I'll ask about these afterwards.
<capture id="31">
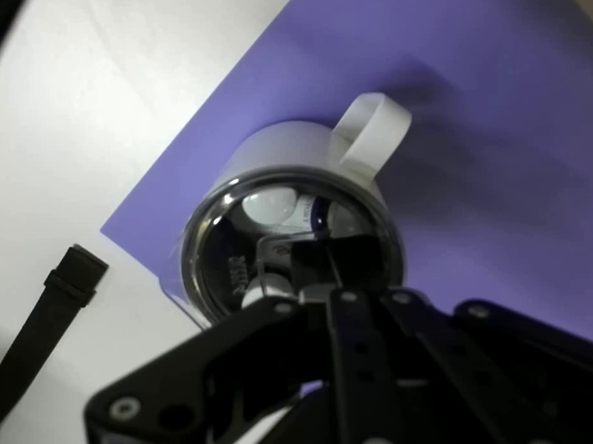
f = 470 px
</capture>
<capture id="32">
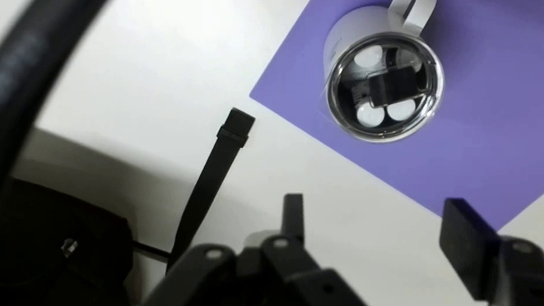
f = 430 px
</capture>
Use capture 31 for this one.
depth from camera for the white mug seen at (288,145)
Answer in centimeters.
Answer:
19.9
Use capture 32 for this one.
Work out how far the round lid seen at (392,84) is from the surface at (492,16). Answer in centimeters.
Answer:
13.5
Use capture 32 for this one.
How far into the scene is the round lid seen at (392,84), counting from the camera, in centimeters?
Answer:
32.1
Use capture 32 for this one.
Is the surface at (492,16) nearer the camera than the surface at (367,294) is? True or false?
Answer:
True.
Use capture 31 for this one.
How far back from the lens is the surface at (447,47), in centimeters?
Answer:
23.9
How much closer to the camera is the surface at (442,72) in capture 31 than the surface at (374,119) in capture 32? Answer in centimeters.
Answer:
9.1
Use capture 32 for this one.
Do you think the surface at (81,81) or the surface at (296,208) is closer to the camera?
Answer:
surface at (296,208)
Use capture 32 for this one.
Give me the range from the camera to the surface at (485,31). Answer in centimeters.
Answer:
37.9
